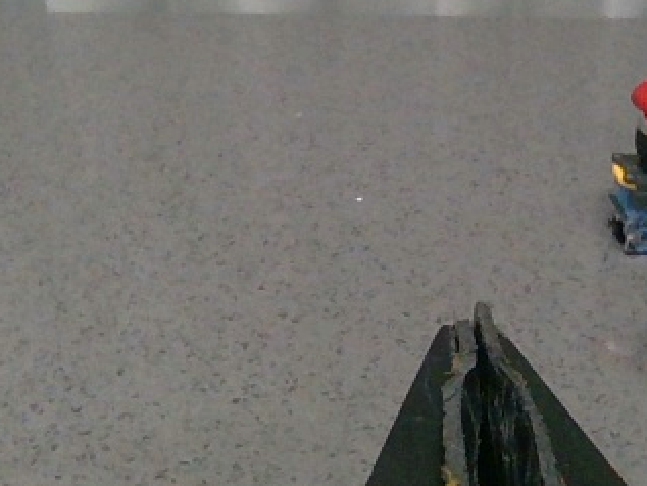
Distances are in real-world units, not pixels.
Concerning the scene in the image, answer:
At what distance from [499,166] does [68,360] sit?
24.7 cm

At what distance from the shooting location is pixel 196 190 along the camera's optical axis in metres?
0.435

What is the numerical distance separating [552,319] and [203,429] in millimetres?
148

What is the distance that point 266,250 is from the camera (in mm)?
388

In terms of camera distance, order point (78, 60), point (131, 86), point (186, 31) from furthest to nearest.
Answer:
point (186, 31), point (78, 60), point (131, 86)

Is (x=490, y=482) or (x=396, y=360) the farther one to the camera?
(x=396, y=360)

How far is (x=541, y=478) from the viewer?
0.072 meters

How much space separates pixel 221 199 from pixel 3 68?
0.845 ft

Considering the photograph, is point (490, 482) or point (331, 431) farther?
point (331, 431)

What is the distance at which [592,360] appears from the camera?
1.043 ft

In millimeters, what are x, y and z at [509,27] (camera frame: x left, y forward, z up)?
(-152, 647, 176)

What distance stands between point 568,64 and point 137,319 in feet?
1.233

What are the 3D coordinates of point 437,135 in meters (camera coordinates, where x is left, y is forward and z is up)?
(-0.069, 0.482, 0.064)

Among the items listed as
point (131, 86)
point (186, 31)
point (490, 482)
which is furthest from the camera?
point (186, 31)

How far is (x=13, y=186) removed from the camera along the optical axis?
1.464 ft

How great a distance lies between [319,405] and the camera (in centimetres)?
30.4

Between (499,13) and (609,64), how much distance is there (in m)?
0.124

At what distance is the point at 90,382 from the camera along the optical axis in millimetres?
319

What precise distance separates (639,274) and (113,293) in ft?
0.770

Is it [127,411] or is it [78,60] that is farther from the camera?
[78,60]

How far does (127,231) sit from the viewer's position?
406 millimetres

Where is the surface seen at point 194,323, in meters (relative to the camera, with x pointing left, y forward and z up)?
(0.052, 0.345, -0.033)

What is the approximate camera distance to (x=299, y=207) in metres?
0.418
